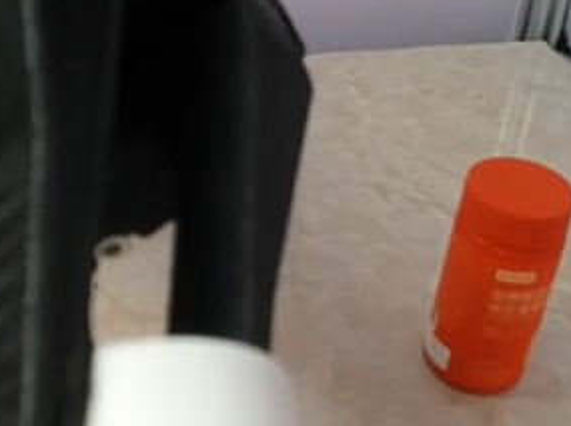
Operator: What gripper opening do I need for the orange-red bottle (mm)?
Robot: 50 millimeters.
